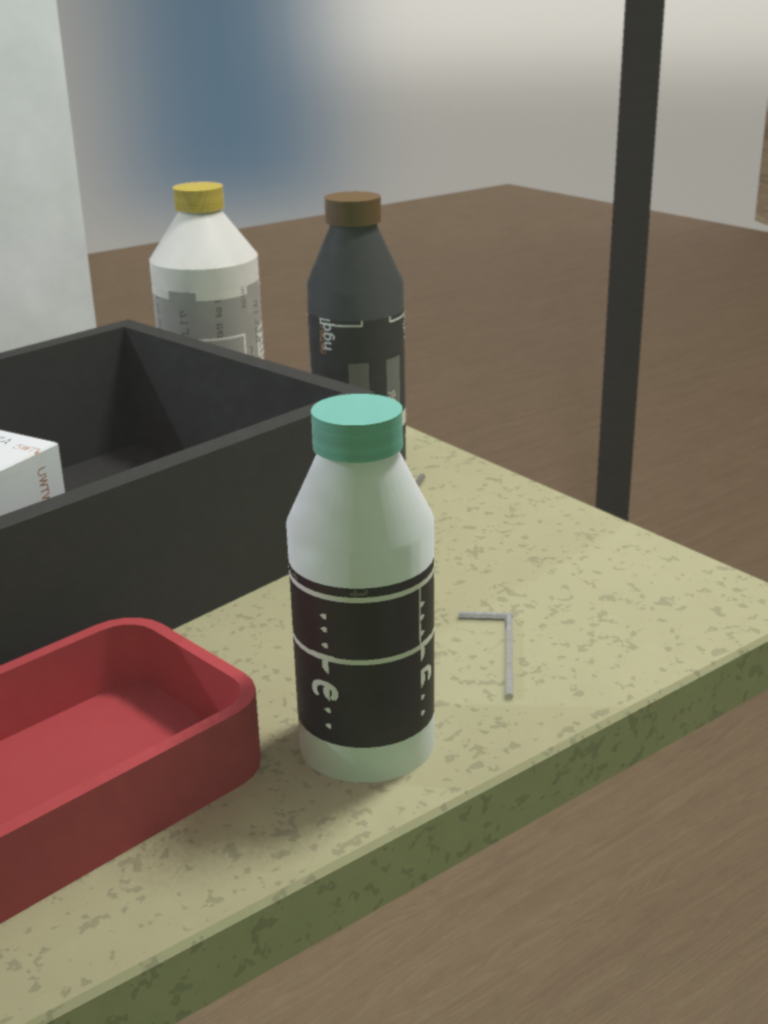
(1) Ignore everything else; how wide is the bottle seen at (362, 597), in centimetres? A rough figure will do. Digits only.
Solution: 5
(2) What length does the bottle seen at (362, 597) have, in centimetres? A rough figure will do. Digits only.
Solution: 14
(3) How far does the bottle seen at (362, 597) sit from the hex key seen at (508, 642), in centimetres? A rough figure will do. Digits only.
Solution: 13
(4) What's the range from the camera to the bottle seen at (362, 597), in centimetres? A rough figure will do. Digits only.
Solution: 40
